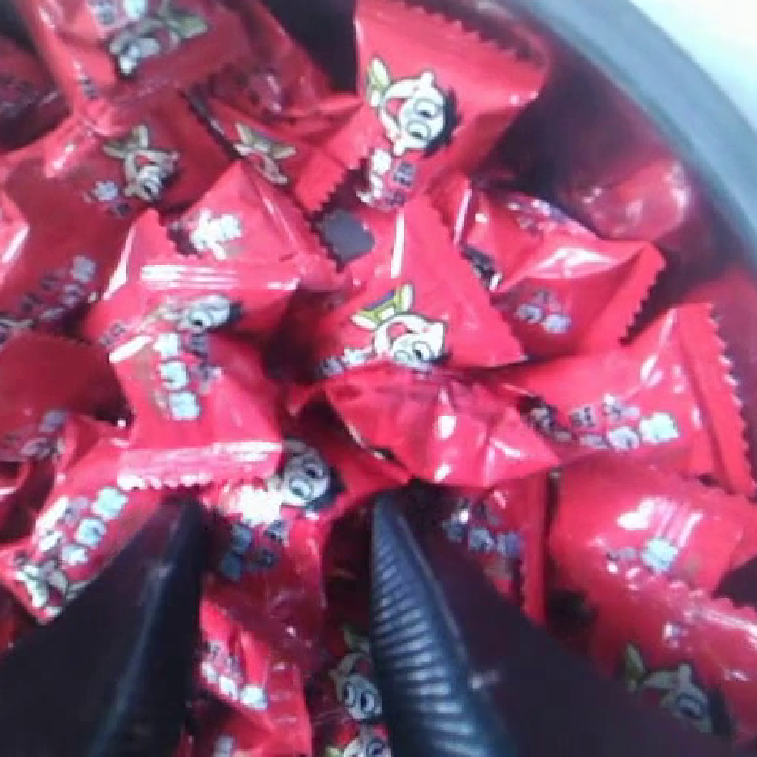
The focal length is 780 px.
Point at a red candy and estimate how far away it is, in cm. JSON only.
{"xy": [568, 287], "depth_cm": 12.2}
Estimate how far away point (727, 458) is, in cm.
11.5
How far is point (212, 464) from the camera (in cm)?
11.7
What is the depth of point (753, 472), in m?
0.114
